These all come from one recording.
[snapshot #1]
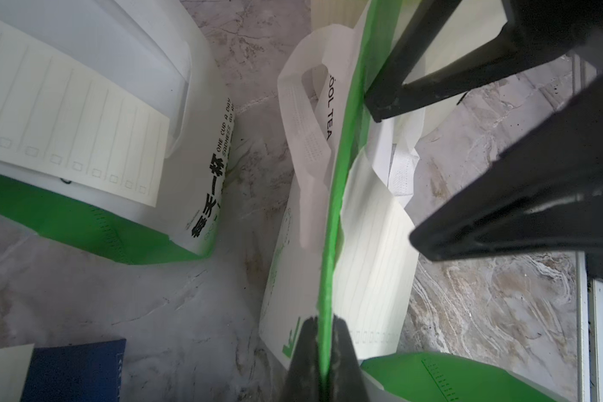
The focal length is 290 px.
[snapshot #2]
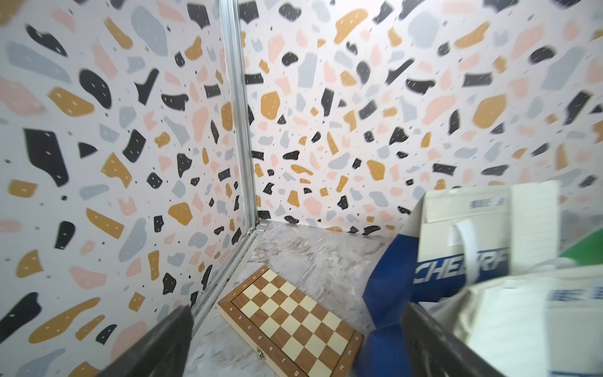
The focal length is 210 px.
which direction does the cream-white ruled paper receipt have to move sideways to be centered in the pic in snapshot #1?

right

